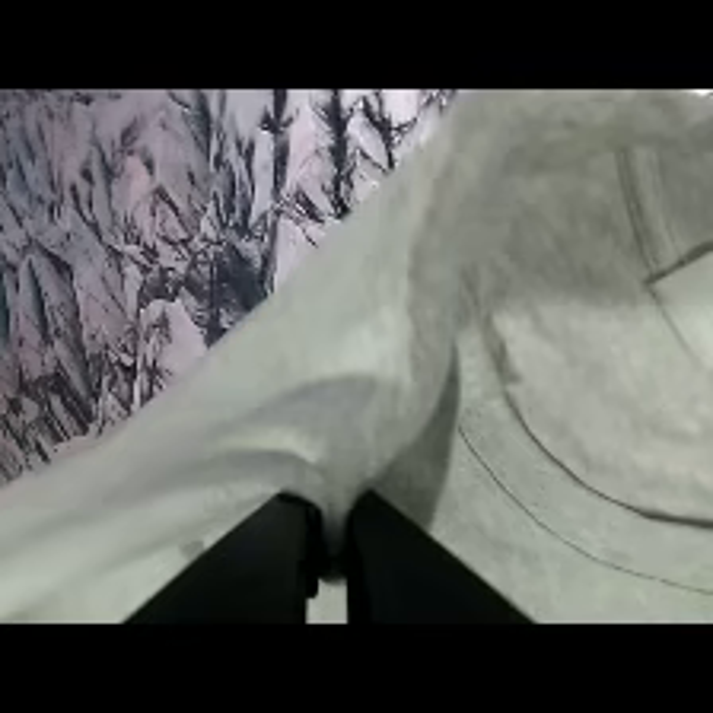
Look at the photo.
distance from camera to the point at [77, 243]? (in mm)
Approximately 420 millimetres.
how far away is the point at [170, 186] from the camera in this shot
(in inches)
I'd estimate 14.3 inches.
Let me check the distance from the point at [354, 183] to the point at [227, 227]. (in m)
I'd say 0.075 metres.
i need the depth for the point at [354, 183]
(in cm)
The point at [354, 183] sits about 29.8 centimetres away.
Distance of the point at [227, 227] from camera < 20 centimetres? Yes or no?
no
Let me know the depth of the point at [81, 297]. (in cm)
About 42.9 centimetres from the camera.
